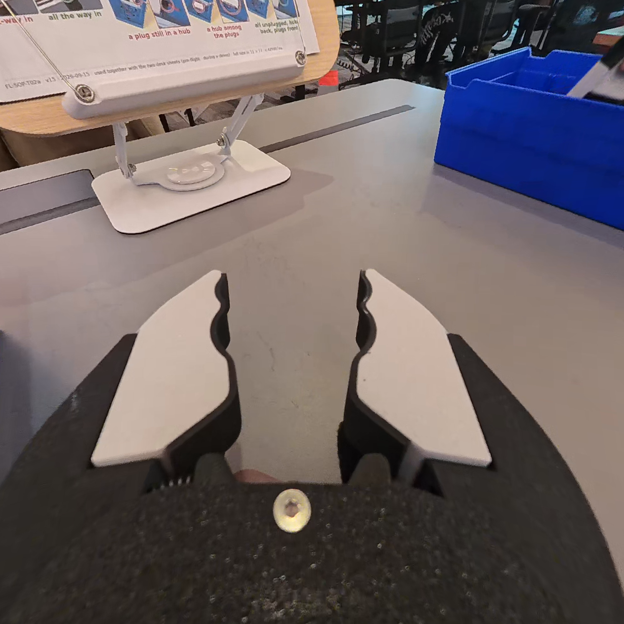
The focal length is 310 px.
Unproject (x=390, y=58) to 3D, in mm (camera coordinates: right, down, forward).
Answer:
(814, -2671, 3129)

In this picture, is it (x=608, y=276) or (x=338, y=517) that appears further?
(x=608, y=276)

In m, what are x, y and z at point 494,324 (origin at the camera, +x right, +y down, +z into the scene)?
(0.139, 0.008, 0.247)

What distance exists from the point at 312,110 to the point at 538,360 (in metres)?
0.567

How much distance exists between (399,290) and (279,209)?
0.272 metres

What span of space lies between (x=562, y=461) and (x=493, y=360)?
18.0 centimetres

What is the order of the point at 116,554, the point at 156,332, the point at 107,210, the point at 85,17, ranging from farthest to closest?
the point at 107,210, the point at 85,17, the point at 156,332, the point at 116,554

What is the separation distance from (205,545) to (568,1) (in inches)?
119.56

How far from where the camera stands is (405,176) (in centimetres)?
39.9

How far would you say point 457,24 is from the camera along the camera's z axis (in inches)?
109.72

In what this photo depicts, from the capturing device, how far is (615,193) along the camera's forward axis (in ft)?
0.987

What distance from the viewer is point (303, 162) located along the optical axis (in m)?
0.426

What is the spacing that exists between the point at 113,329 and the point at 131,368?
19.4cm

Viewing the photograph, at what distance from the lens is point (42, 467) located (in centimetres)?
5.7

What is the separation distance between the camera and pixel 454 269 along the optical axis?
0.286 metres

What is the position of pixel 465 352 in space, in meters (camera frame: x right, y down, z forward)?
(0.041, 0.010, 0.087)

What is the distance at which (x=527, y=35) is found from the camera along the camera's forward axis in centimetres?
205.2

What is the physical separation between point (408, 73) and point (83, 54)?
3.927 meters

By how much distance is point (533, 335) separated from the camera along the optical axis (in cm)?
24.1

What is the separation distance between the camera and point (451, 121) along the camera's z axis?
37.5 cm

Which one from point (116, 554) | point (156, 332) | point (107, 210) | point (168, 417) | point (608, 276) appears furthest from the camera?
point (107, 210)

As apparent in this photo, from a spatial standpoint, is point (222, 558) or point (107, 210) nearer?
point (222, 558)

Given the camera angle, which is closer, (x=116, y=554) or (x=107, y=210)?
(x=116, y=554)
